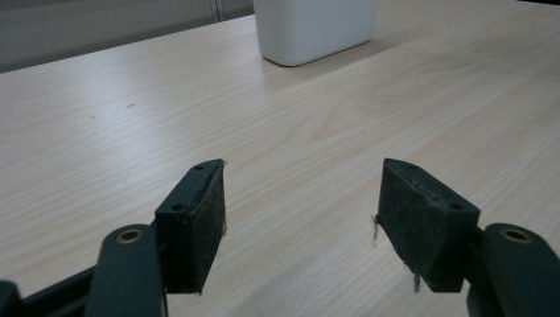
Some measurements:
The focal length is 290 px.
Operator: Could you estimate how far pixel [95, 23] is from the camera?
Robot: Close to 1.255 m.
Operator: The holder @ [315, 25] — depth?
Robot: 0.292 m or so.
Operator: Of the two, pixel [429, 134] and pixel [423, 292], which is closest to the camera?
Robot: Looks like pixel [423, 292].
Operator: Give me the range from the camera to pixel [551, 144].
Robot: Around 0.196 m.
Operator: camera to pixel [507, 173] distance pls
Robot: About 0.177 m from the camera.
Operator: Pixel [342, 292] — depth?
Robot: The depth is 0.125 m.
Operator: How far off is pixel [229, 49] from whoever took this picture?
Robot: That's 0.370 m.
